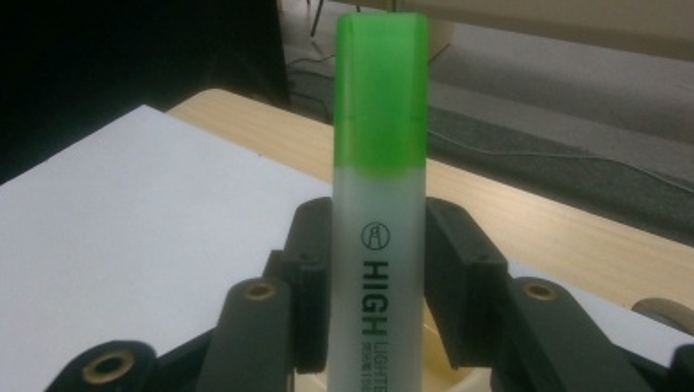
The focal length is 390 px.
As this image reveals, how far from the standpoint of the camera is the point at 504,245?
1.034ft

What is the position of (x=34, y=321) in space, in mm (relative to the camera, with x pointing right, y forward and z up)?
(-219, 264, -89)

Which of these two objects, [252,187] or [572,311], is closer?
[572,311]

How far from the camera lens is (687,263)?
0.29 m

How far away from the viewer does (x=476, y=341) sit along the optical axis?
7.4cm

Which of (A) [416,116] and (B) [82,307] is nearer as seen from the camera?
(A) [416,116]

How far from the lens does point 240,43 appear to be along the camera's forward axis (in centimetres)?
134.9

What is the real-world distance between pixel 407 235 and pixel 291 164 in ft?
1.08

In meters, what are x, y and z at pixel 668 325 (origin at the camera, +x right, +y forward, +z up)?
(0.216, 0.259, -0.087)

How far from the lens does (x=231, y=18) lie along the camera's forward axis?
1286mm

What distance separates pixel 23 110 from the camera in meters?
0.81

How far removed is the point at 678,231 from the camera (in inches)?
45.28

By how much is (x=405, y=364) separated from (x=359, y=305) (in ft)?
0.06

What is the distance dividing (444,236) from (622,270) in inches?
11.27

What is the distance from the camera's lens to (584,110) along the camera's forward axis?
159.4cm

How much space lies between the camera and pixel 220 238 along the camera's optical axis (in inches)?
12.18

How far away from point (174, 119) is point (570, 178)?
1.31 metres

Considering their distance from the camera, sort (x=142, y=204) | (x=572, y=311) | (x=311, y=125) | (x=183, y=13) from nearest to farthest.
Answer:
(x=572, y=311) → (x=142, y=204) → (x=311, y=125) → (x=183, y=13)

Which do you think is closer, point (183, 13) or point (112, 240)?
point (112, 240)

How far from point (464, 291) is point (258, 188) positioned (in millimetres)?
296

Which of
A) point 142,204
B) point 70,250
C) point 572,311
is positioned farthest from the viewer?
point 142,204

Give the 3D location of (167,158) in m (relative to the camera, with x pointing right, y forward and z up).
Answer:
(-0.182, 0.389, 0.038)

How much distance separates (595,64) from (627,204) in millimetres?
949
